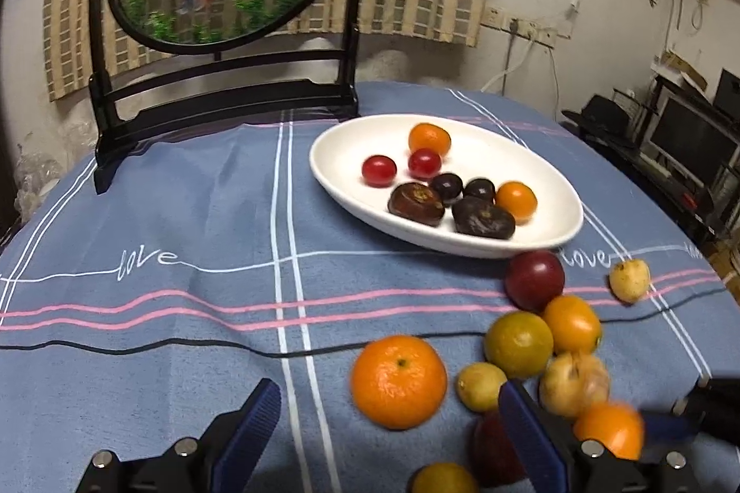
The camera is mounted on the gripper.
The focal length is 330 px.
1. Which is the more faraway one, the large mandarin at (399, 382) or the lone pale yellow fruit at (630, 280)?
The lone pale yellow fruit lies farther out.
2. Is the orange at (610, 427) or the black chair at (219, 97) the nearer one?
The orange is closest.
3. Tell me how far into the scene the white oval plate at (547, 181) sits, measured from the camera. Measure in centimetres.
30.0 cm or so.
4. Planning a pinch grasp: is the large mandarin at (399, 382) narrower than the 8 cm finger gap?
yes
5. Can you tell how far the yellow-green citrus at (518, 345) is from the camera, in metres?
Somewhere near 0.151 m.
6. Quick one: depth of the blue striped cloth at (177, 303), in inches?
The blue striped cloth at (177, 303) sits about 6.3 in away.
